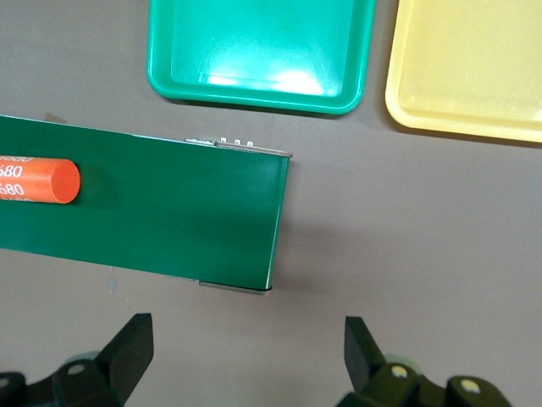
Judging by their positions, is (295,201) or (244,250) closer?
(244,250)

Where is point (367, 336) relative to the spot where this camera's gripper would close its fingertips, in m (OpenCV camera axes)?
(0.048, -0.008, -0.036)

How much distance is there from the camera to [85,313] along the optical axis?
0.456m

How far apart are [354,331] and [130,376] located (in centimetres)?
9.0

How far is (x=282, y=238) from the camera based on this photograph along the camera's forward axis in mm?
426

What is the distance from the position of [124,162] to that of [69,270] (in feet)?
0.679

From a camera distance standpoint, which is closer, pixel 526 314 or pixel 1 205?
pixel 1 205

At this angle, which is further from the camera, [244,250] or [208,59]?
[208,59]

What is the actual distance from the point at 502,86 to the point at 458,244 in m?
0.196

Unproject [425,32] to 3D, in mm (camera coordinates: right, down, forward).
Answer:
(178, -201, 378)

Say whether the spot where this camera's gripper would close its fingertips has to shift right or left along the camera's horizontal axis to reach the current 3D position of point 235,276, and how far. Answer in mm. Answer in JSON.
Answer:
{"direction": "left", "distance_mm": 30}

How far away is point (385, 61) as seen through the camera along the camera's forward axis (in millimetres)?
388

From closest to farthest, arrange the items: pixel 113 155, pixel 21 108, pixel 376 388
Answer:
1. pixel 376 388
2. pixel 113 155
3. pixel 21 108

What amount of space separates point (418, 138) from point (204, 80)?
272 millimetres

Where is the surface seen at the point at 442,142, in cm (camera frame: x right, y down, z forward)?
(20.7, -7.6, 39.8)

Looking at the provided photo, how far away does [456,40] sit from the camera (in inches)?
14.90

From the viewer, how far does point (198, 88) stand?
0.393m

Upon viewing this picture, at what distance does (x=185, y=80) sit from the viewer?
15.81 inches

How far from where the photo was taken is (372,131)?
0.401 meters

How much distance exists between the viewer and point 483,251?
16.38 inches

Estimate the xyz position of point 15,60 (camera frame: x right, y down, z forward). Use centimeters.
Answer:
(-32.4, -18.1, 40.9)

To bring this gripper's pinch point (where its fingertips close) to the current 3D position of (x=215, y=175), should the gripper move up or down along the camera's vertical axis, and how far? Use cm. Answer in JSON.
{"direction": "up", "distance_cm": 9.1}

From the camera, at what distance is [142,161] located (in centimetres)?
34.7

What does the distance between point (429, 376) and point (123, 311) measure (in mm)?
432

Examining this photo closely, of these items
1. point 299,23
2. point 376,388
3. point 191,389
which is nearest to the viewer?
point 376,388

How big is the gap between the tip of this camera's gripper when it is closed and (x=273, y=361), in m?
0.330

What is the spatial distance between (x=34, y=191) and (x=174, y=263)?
0.155m
